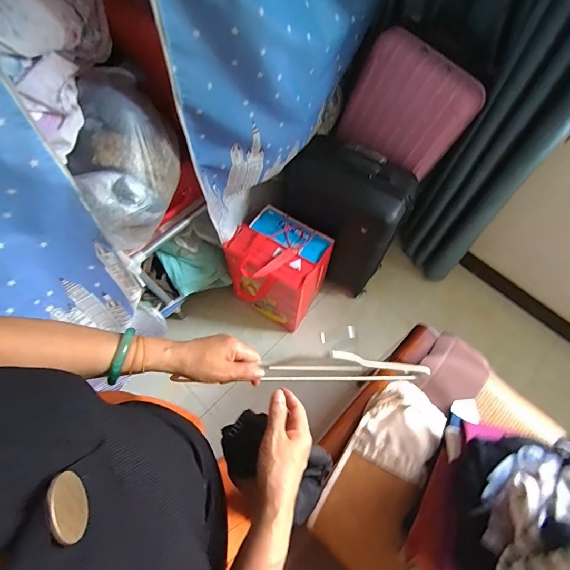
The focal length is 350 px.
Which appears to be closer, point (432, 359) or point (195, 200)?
point (432, 359)

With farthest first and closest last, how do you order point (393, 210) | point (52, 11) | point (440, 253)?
point (440, 253) → point (393, 210) → point (52, 11)

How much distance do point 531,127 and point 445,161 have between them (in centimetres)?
29.2

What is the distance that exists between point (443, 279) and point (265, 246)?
0.897 m

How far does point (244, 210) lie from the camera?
1.262m

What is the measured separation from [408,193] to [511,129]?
0.984 ft

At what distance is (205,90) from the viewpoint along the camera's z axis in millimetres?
677

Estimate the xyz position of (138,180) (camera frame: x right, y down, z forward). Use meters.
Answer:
(-0.293, -0.209, 0.699)

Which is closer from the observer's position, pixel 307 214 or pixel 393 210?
pixel 393 210

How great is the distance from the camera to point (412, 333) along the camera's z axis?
95.7 centimetres

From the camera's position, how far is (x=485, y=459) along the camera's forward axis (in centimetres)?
51.6

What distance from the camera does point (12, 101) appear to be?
470mm

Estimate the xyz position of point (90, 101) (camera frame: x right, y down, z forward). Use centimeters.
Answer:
(-36.2, -34.2, 65.0)

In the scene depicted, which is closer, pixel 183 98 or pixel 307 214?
pixel 183 98

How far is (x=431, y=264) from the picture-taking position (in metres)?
1.525

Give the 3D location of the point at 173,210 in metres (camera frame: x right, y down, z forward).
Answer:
(-0.327, -0.217, 1.024)

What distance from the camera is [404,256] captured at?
5.391 ft

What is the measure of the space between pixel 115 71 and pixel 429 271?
1355mm

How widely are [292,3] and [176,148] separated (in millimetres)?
369

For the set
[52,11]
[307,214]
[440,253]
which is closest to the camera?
[52,11]

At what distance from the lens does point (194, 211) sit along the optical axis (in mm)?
1062

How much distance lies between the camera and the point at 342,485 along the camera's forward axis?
72.1 centimetres

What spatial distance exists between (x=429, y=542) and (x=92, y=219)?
0.792 meters
